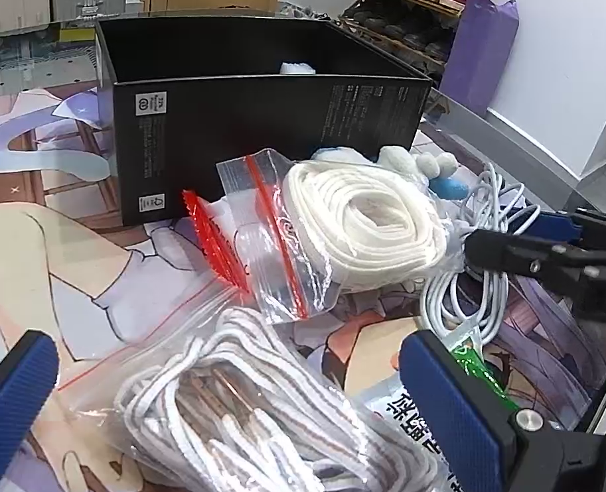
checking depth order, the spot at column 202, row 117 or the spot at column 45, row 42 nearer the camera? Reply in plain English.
Between the spot at column 202, row 117 and the spot at column 45, row 42, the lens is nearest to the spot at column 202, row 117.
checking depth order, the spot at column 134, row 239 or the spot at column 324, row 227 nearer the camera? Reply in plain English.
Between the spot at column 134, row 239 and the spot at column 324, row 227, the lens is nearest to the spot at column 324, row 227.
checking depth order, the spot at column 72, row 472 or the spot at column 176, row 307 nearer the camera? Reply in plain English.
Between the spot at column 72, row 472 and the spot at column 176, row 307, the lens is nearest to the spot at column 72, row 472.
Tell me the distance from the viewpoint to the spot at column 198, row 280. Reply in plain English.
The camera is separated from the spot at column 198, row 280 by 17.3 centimetres.
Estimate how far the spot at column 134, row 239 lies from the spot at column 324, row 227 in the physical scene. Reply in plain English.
In the real scene, the spot at column 324, row 227 and the spot at column 134, row 239 are separated by 9.1 centimetres, point to point.
